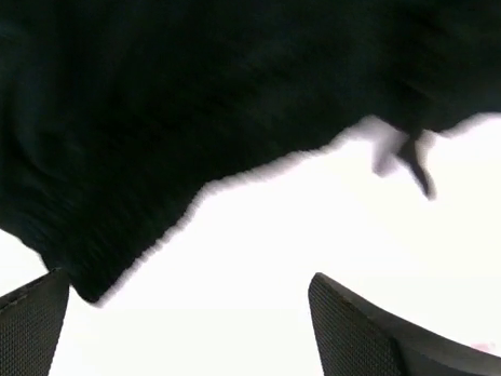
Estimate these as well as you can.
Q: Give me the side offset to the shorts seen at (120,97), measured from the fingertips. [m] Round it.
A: 0.03 metres to the left.
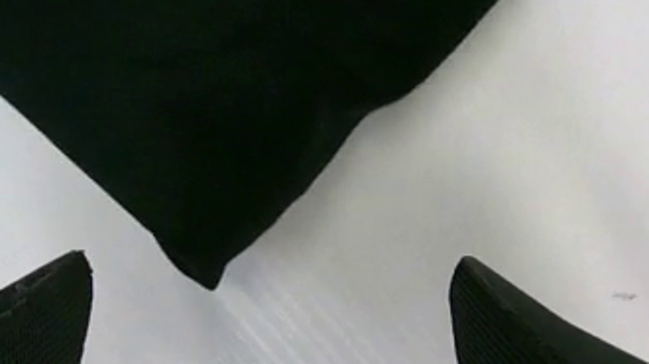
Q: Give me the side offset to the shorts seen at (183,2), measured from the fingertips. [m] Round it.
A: 0.02 metres to the left.
